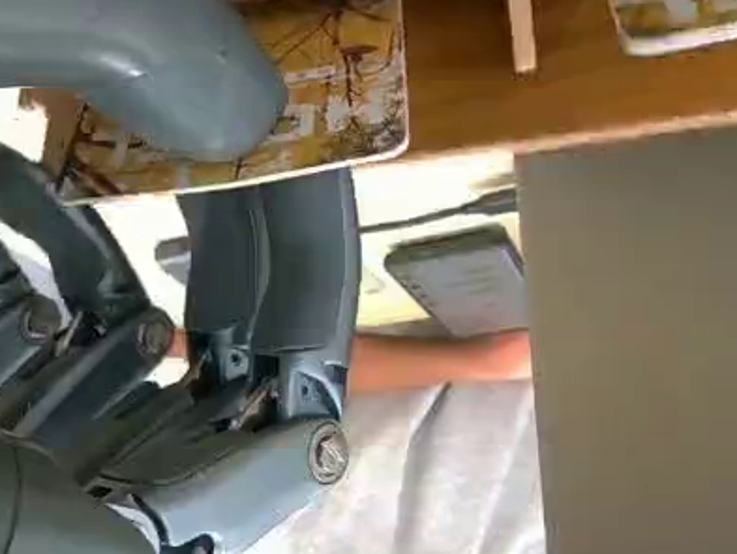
i need the depth for the surface at [552, 256]
(in centimeters)
=> 33.7
Out of the surface at [376, 504] and the surface at [619, 399], which is closer in?
=> surface at [619, 399]
Camera-to-surface at [565, 491] range, in centimeters?
=> 27.9
Tell me whether the surface at [638, 286] is closer to the camera than the surface at [379, 305]. Return a boolean.
=> True
From this vantage point, how far off is the surface at [486, 502], in centimeters?
=> 62.1
Not the pixel distance, the real one: how far is the surface at [376, 504] from the surface at [552, 256], in centimeters?
=> 35.6
What's the distance between the surface at [486, 502] and the surface at [619, 399], in centimeters?
=> 35.2
Distance between the surface at [379, 305] and the surface at [638, 286] please
(in centimeters)
=> 28.8
